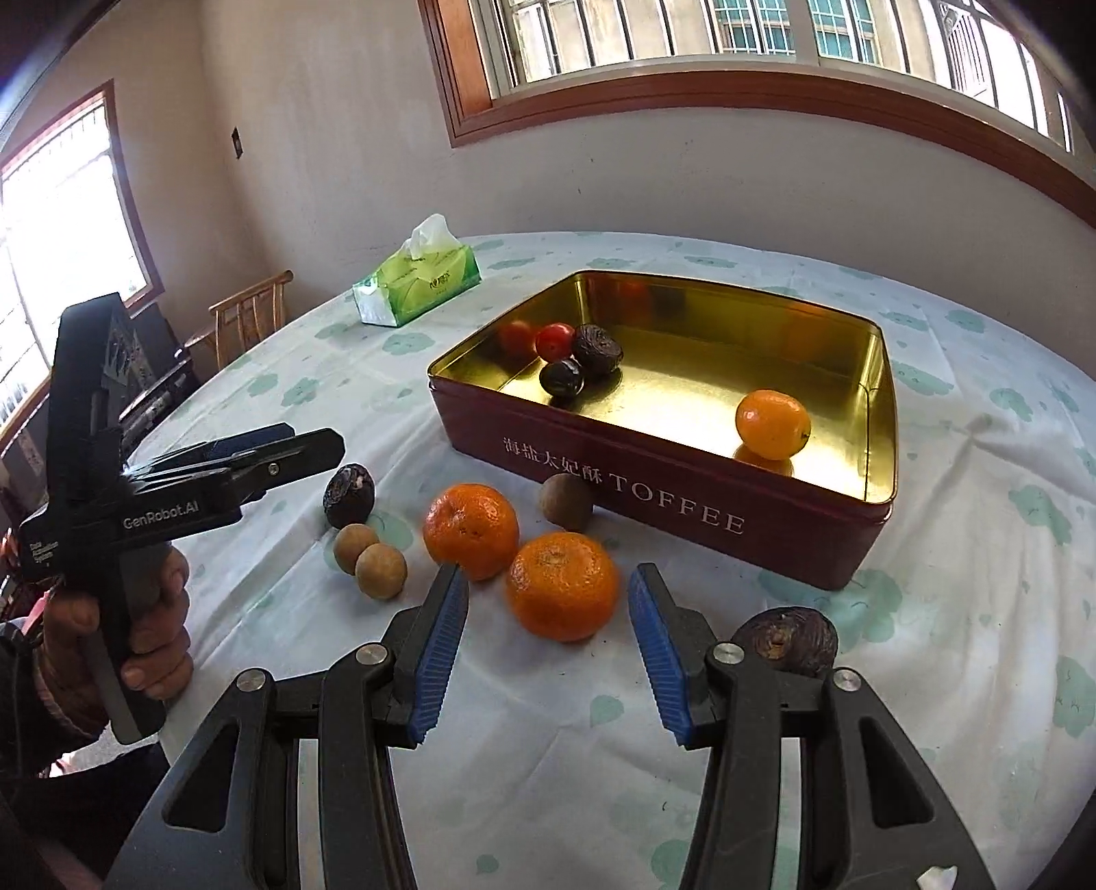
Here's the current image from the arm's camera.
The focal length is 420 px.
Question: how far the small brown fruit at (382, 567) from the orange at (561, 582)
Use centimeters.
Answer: Somewhere around 8.2 centimeters.

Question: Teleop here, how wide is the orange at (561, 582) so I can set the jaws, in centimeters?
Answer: Somewhere near 4.0 centimeters.

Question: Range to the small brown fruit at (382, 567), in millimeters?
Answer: Estimated at 170 millimeters.

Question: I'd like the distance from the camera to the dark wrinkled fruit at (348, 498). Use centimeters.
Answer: Somewhere near 20.7 centimeters.

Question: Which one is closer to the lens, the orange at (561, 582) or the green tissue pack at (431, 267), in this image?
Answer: The closer one is the orange.

